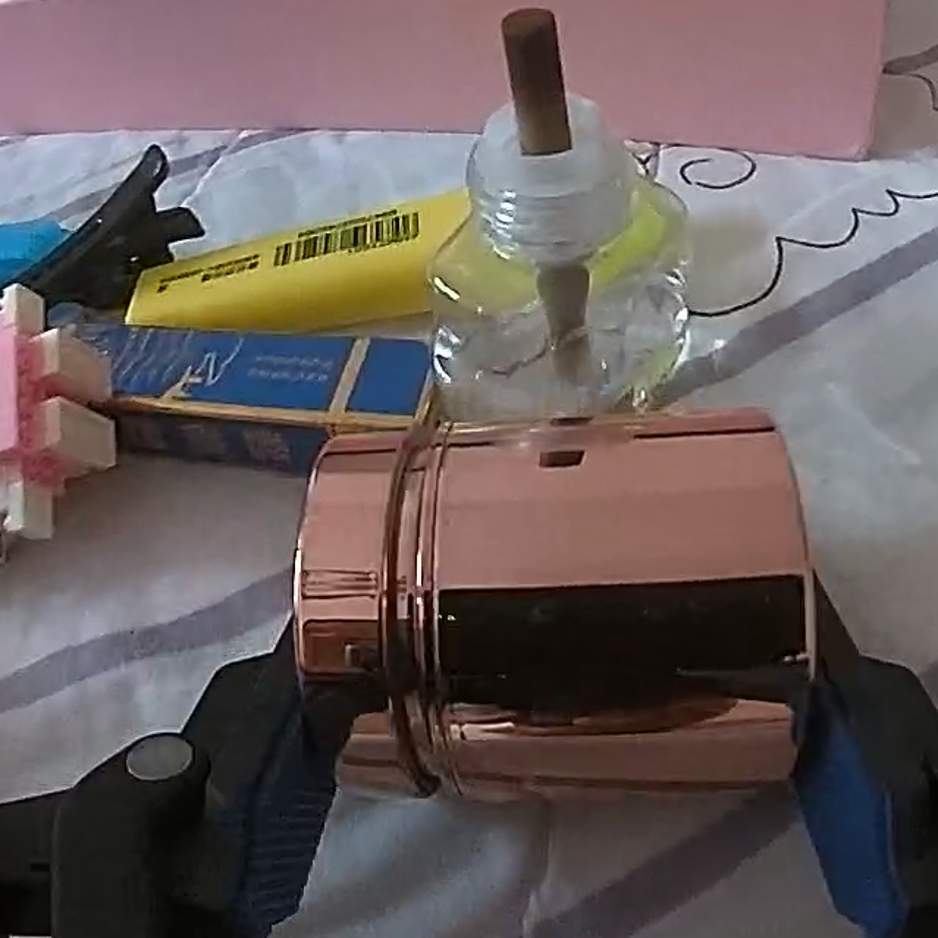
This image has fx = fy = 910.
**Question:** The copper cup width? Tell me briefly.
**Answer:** Edge to edge, the copper cup spans 0.054 meters.

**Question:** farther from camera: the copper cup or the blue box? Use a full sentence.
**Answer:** Seen from the camera, of the copper cup and the blue box the further one is the blue box.

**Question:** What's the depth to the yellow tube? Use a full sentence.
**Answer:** Seen from the camera, the yellow tube lies at a depth of 0.163 meters.

